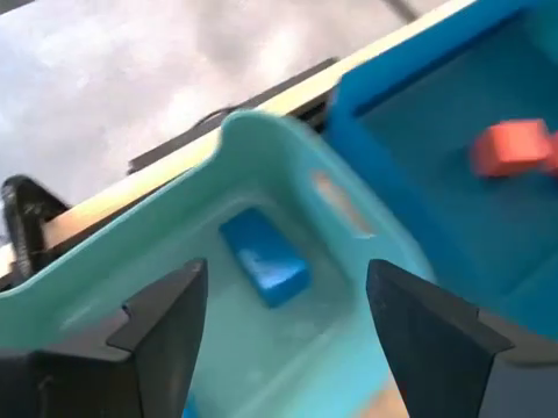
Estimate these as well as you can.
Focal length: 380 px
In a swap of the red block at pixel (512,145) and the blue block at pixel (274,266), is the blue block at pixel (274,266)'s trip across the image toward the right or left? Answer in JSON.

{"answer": "right"}

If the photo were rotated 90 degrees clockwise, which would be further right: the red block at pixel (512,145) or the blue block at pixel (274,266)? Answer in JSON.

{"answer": "the red block"}

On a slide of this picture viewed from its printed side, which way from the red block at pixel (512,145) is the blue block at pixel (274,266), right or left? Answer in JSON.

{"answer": "left"}

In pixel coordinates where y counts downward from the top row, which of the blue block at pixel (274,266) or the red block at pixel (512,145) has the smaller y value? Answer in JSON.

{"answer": "the red block"}

